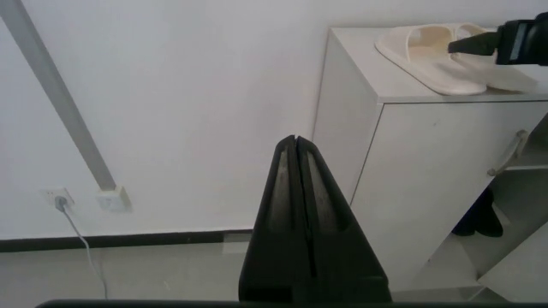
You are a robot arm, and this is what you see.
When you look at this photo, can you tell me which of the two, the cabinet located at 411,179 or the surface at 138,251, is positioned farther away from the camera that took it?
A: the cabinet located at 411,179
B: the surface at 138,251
B
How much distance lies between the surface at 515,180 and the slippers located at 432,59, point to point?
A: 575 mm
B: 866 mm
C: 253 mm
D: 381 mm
A
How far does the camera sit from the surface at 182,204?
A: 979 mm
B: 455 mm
A
